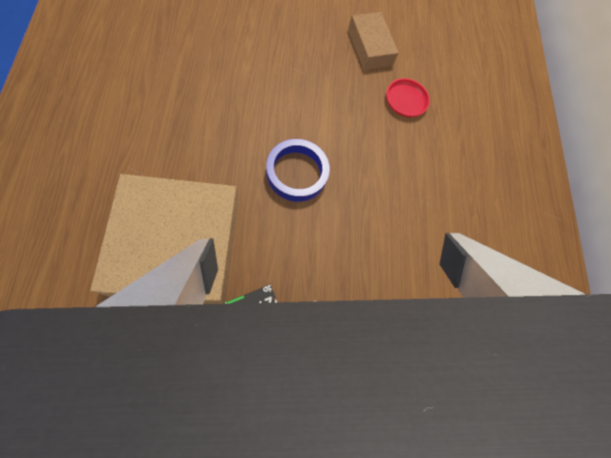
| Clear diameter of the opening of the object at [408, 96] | 0.073 m |
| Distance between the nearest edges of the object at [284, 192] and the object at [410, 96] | 0.162 m |
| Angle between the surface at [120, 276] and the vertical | 90 deg |
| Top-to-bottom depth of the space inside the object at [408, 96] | 0.010 m |
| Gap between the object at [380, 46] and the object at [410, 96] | 0.039 m |
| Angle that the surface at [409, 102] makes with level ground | 0 deg |
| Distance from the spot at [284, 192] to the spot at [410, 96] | 0.307 m |
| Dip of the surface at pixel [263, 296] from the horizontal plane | 0 deg |
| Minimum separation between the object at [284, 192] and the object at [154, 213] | 0.054 m |
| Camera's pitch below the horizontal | 71 deg |
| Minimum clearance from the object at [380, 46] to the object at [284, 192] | 0.200 m |
